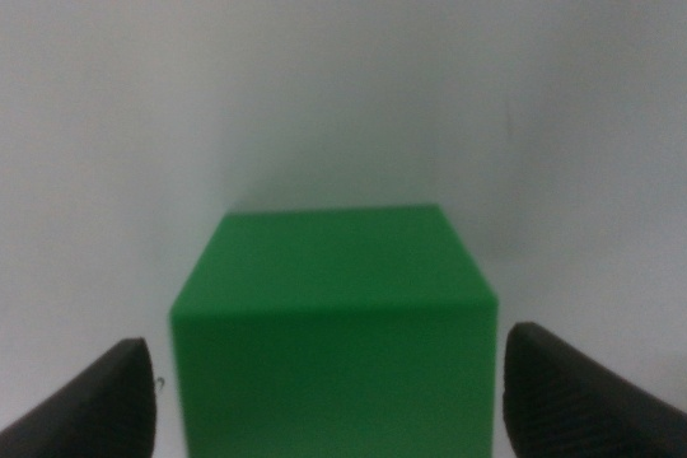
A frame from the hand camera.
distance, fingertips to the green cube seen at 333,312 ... 0.029m
